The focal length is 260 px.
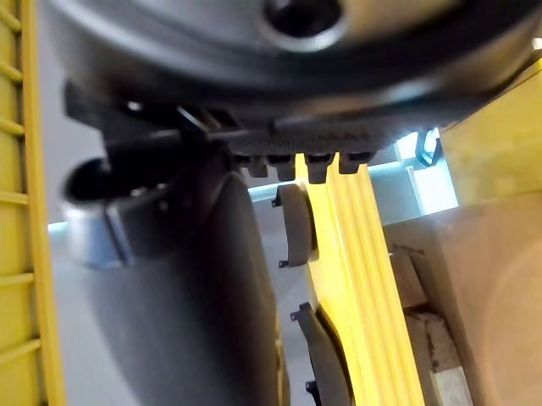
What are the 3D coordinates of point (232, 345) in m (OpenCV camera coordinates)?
(-0.010, 0.031, 0.057)

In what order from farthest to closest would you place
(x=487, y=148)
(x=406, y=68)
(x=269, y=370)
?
(x=487, y=148), (x=269, y=370), (x=406, y=68)

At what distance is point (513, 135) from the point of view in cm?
56.9

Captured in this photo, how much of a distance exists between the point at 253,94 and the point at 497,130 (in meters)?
0.782

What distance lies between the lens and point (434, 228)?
0.446m

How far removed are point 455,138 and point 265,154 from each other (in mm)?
850

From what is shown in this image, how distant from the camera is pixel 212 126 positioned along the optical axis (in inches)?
2.41

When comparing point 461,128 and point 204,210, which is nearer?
point 204,210

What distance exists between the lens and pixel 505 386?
0.430 m

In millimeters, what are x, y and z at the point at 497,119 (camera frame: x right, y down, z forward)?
(524, -210, 599)

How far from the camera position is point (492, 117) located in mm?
609

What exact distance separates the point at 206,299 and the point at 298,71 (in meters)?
0.050

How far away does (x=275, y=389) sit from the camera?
0.078m

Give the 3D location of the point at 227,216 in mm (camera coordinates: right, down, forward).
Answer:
(-12, 2, 62)

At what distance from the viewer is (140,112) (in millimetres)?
56

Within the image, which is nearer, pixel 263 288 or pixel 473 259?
pixel 263 288

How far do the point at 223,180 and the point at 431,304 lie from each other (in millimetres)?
522

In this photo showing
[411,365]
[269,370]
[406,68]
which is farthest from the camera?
[411,365]

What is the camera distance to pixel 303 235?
0.351 meters

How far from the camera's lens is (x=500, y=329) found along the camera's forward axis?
44.1 cm

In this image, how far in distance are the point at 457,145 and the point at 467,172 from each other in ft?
0.266

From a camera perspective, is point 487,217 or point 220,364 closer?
point 220,364

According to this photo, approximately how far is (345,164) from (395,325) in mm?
186
